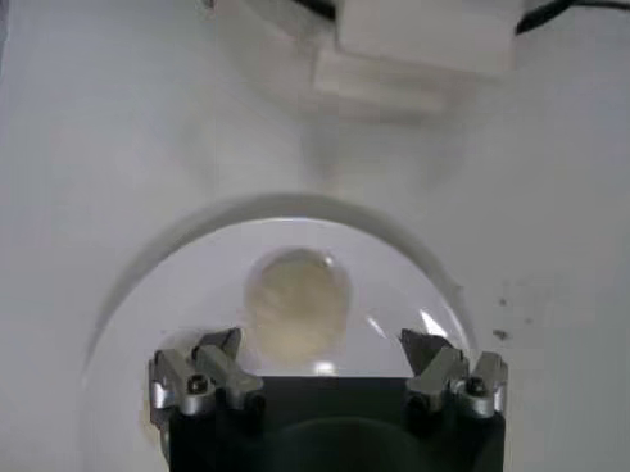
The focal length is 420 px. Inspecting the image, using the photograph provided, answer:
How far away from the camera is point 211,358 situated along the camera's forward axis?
0.550 feet

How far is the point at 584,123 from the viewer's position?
0.40 metres

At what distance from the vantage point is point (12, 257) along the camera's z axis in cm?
31.7

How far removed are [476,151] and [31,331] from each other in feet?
1.31

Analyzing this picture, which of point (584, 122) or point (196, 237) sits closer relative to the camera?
point (196, 237)

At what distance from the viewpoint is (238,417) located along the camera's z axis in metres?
0.14

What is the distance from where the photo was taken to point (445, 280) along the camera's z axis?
368 mm

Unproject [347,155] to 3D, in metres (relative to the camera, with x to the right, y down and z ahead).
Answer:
(0.027, -0.069, 0.363)

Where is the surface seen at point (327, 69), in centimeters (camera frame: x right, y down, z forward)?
(0.8, -11.0, 27.8)

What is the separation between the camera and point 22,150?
1.065 feet

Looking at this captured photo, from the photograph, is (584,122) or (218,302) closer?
(218,302)

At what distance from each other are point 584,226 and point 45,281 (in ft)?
1.53

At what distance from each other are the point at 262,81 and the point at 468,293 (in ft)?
0.84

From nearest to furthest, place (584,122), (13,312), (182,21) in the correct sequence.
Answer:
(13,312)
(182,21)
(584,122)

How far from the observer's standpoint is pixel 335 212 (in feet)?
1.18

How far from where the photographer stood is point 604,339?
387 mm

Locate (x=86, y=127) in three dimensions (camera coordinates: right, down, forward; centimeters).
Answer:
(-18.5, -8.8, 33.3)

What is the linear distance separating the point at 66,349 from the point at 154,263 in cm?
9.4

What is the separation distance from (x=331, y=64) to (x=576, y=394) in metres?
0.35

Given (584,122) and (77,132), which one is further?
(584,122)

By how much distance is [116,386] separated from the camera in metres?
0.31

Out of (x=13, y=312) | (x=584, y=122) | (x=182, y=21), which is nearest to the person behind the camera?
(x=13, y=312)

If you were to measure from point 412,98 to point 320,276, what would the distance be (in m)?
0.16
